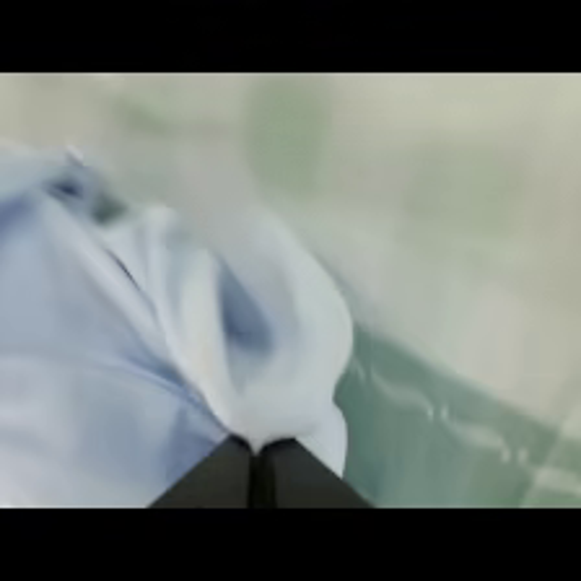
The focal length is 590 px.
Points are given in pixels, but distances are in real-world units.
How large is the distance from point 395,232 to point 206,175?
10.3cm

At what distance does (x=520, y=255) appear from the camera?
0.723 ft

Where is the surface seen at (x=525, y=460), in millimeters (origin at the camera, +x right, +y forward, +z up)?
(114, 249, -58)

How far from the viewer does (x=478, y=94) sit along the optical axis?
0.209 meters

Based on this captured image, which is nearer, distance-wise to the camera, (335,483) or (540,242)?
(335,483)

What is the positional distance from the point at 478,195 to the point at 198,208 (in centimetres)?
14.1

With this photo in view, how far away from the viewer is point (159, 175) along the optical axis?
31.5 centimetres

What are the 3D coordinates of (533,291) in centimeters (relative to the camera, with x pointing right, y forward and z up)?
(10.5, 22.3, 1.2)

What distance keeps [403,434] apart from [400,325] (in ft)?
0.178

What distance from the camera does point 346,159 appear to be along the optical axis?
0.814ft

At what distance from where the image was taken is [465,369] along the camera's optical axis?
9.88 inches

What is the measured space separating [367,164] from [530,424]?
0.125m

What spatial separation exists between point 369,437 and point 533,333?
9.4cm

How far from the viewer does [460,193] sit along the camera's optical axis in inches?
8.84

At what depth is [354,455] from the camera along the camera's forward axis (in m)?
0.296

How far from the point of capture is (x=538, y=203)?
0.208 meters

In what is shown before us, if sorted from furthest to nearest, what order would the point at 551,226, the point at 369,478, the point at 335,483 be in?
the point at 369,478
the point at 551,226
the point at 335,483

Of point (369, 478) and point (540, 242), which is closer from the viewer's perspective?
point (540, 242)

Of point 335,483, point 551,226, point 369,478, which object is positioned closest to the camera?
point 335,483

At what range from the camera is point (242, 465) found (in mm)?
156

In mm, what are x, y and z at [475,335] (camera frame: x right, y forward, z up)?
(92, 244, -5)

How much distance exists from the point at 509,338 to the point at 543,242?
0.042 metres

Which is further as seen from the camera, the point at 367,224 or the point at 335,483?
the point at 367,224
